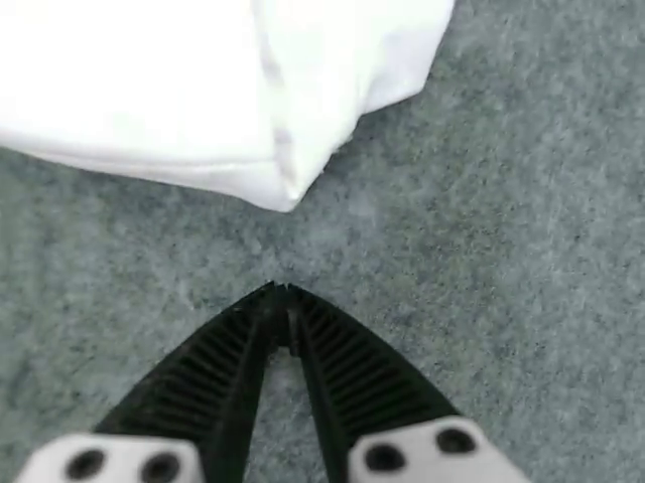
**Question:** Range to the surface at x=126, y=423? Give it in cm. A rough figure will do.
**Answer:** 8 cm from the camera.

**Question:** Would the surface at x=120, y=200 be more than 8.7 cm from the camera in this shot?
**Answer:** Yes

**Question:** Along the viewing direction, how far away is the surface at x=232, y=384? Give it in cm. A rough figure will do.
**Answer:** About 9 cm.

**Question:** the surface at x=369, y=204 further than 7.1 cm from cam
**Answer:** Yes

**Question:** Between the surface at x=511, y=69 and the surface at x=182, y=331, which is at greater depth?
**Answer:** My answer is the surface at x=511, y=69.

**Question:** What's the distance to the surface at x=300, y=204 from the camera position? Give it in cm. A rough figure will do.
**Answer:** Depth: 13 cm.

